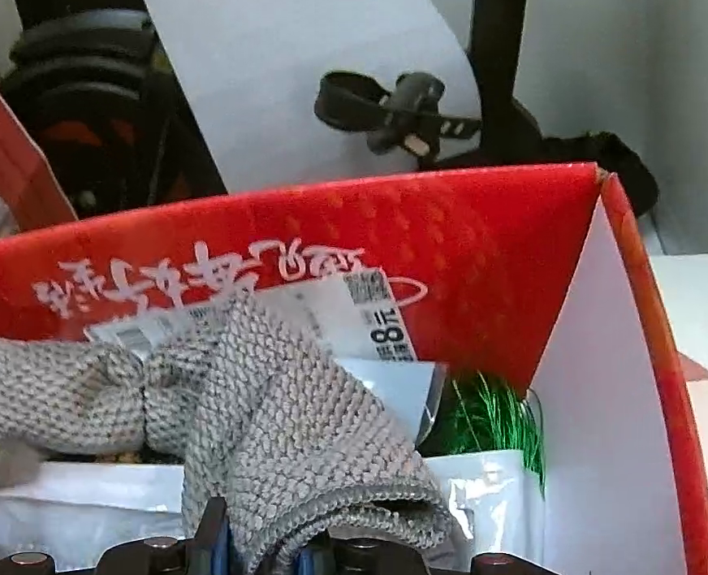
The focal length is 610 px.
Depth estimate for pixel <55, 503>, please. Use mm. It's roughly 183 mm from the lens.
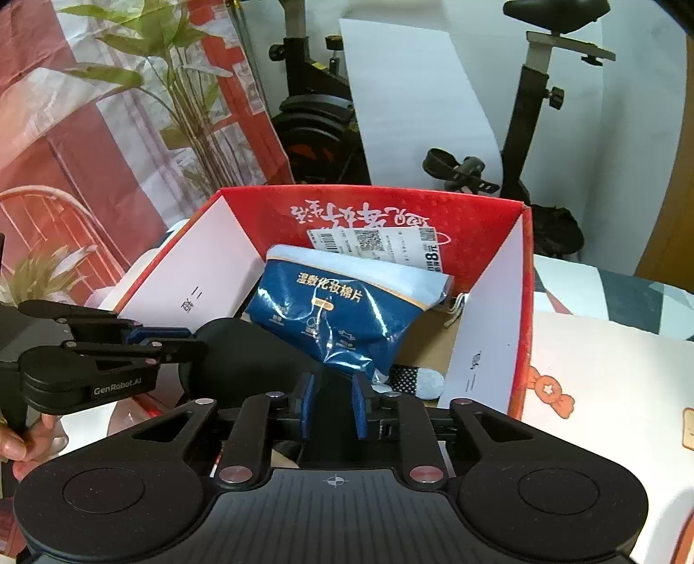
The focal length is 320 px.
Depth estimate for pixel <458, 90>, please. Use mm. It's roughly 647 mm from the lens.
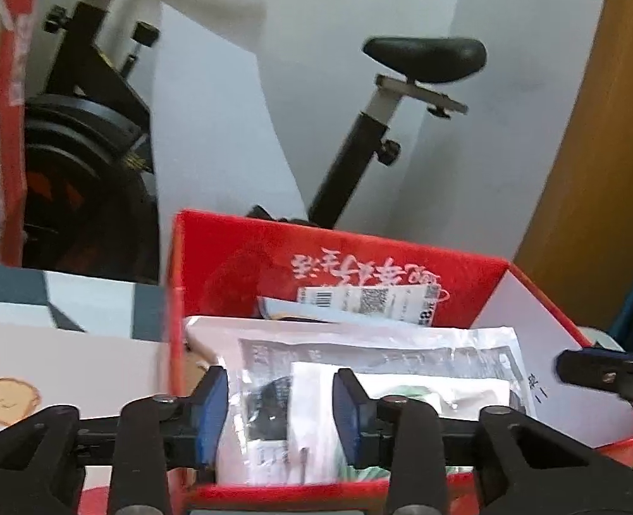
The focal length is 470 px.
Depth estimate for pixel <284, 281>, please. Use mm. It's roughly 368 mm from the lens.
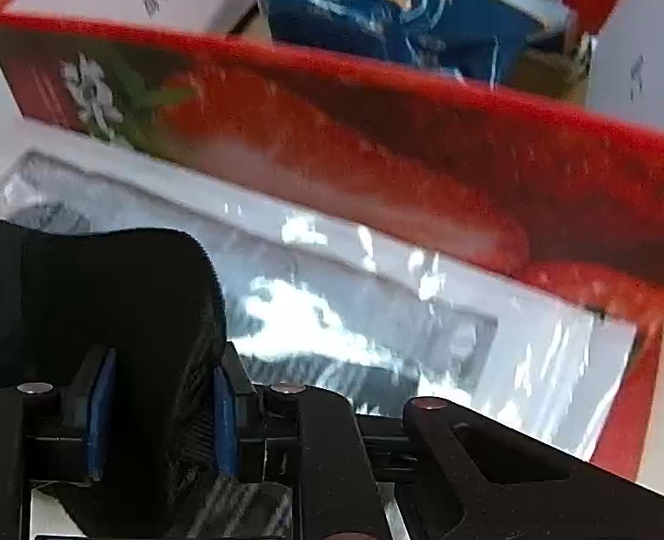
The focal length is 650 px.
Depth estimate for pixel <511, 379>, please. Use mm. It's roughly 214 mm from the lens.
